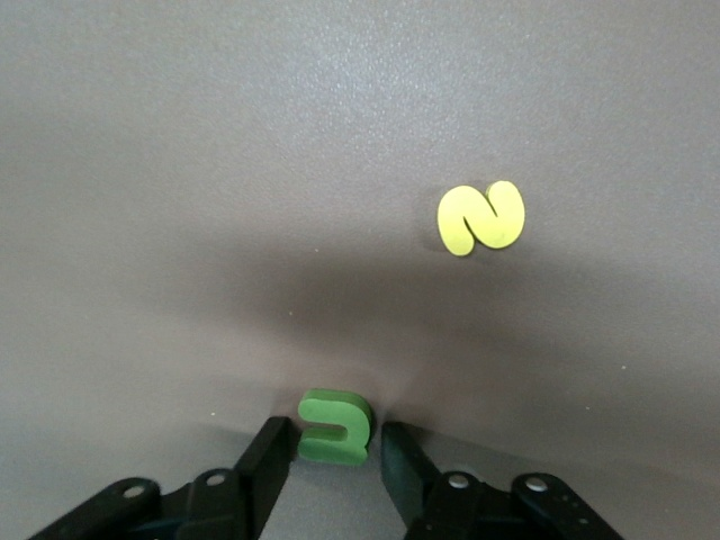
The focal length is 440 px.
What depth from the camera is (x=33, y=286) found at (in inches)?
5.91

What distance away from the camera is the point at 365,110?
0.13 m

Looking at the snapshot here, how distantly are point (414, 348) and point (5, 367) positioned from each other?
14.9 cm

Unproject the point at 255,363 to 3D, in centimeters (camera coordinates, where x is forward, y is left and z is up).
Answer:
(15.0, 3.7, -3.1)

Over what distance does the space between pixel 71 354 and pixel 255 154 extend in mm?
99

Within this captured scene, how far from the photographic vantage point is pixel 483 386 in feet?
0.48

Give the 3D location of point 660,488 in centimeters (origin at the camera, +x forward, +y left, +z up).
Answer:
(14.8, -10.2, -7.3)

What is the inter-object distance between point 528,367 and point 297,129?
0.345 feet

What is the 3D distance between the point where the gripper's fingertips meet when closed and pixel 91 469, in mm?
94

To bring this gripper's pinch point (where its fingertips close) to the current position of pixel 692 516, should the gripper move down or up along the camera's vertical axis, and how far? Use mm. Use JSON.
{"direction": "down", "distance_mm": 21}

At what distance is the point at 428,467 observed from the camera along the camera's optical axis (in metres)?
0.12

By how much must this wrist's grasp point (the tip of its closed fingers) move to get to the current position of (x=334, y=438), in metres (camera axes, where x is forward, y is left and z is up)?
(-0.017, -0.001, 0.007)

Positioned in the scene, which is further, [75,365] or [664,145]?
[75,365]

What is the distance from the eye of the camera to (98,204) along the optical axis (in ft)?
0.47

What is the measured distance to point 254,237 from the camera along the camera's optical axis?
0.14 m

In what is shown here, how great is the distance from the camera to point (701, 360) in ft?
0.45

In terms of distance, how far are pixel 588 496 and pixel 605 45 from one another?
145 mm

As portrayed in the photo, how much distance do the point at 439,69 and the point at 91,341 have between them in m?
0.15

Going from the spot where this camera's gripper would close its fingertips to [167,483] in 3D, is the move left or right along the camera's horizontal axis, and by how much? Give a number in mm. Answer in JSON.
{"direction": "left", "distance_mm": 64}

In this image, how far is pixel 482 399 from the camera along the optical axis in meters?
0.15

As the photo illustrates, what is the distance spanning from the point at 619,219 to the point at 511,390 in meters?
0.06

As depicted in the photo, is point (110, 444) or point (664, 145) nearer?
point (664, 145)

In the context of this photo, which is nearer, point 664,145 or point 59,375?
point 664,145

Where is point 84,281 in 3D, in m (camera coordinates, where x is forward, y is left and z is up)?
(0.148, 0.095, -0.002)

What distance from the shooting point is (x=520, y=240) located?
0.439 ft
